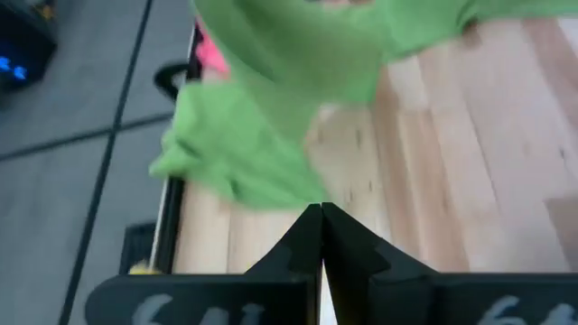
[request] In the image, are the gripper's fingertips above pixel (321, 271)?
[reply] Yes.
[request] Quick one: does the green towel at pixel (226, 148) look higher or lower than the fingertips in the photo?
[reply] The green towel at pixel (226, 148) is higher in the photo.
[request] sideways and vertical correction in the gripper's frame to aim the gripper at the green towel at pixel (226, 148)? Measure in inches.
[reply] Shift 4.7 in left and 3.2 in down.
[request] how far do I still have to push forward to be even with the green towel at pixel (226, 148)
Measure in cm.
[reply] 36.3 cm along the approach axis.
